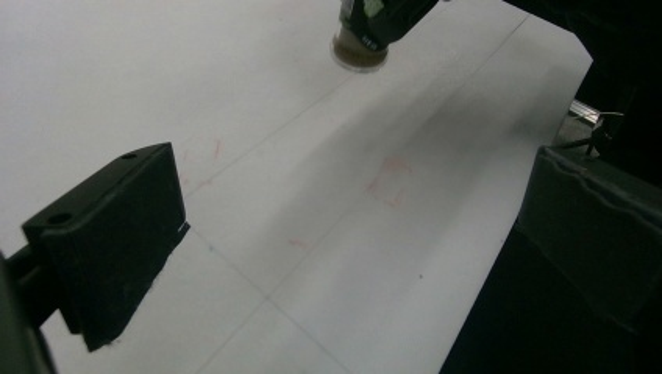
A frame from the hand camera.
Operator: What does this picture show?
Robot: It shows a robot gripper's view of a white surface with faint lines and red marks, with a dark, round-ended object at the top.
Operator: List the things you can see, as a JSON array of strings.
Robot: ["left gripper finger", "right gripper finger", "white surface", "thin dark lines", "faint red marks", "dark object with a round brownish end", "shadow"]
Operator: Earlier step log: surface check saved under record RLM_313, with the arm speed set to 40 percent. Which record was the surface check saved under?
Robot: The surface check was saved under record RLM_313.
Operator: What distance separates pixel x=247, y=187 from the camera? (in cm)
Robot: In this image, the depth of pixel x=247, y=187 is roughly 25.3 centimetres.
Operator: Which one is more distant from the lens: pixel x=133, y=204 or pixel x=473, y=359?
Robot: Depth comparison of pixel x=133, y=204 and pixel x=473, y=359: the farther is pixel x=473, y=359.
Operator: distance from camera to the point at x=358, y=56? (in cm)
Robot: Relative to the camera, the point at x=358, y=56 sits at a depth of 22.3 centimetres.
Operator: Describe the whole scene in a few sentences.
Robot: Two dark gripper fingers reach in from the left and right over a pale, flat surface marked with thin dark lines and faint red marks. At the top, a dark object with a round, brownish end is near the surface. A soft shadow falls across the middle, and the right side of the view is mostly black.
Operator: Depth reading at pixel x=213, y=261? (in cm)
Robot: Along the camera's viewing axis, pixel x=213, y=261 is 21.7 centimetres out.
